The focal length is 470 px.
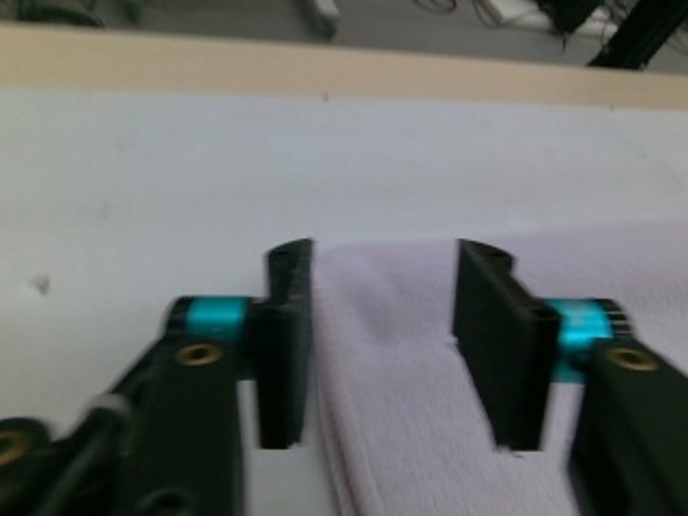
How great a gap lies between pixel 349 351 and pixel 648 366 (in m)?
0.097

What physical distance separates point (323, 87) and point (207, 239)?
0.119m

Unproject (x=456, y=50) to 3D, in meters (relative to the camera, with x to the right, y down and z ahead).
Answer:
(0.401, -0.738, 1.657)

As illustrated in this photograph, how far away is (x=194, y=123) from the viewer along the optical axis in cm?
19.5

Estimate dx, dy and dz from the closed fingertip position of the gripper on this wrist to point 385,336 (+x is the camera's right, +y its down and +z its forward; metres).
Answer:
(0.006, 0.020, 0.047)

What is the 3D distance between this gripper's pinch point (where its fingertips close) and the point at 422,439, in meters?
0.059

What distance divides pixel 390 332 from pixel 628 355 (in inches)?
3.79

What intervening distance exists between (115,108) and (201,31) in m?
1.307

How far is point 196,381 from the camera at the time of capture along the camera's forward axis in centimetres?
6.2

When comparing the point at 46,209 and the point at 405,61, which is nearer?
the point at 46,209

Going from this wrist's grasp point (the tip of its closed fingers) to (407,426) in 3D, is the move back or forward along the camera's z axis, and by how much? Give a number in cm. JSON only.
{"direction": "forward", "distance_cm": 3.1}

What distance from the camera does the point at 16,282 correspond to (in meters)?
0.137

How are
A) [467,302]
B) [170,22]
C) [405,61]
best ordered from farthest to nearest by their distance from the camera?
[170,22]
[405,61]
[467,302]

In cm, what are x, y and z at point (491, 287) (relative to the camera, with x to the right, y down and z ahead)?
(2.7, 0.5, 8.5)

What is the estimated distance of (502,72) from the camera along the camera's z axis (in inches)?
12.31

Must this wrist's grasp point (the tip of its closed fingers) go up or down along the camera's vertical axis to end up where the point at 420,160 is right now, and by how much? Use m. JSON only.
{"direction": "up", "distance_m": 0.054}

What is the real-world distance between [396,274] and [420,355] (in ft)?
0.109

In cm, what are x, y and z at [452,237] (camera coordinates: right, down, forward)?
(4.6, -0.9, 19.7)

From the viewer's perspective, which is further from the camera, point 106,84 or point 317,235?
point 106,84

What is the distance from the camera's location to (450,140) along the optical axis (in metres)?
0.237

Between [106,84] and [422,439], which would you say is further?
[106,84]

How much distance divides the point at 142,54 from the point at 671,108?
1.184ft

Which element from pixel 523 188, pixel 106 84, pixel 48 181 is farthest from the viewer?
pixel 523 188

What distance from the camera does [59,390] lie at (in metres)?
0.123

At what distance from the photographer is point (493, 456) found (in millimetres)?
146

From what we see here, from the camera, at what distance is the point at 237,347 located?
7.4 cm

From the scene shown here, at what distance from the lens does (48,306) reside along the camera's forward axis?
13.5cm
